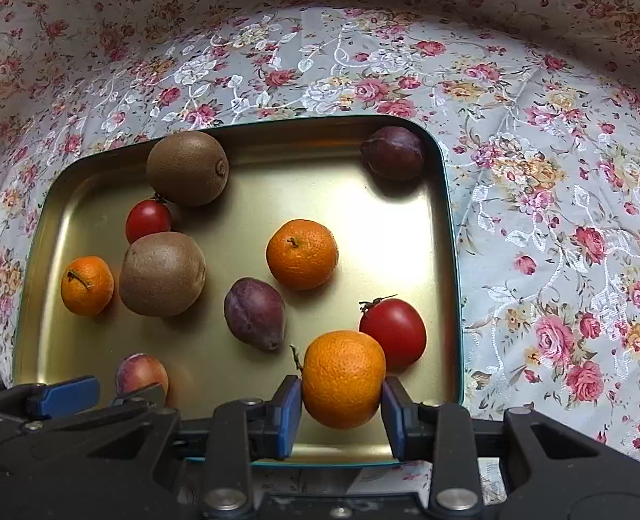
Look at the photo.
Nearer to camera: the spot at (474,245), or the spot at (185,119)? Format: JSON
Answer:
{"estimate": "spot at (474,245)"}
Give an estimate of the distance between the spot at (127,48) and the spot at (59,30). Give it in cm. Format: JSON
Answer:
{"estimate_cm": 10.5}
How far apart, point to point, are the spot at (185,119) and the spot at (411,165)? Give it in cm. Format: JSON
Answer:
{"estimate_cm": 20.4}
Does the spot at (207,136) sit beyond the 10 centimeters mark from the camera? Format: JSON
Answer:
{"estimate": true}
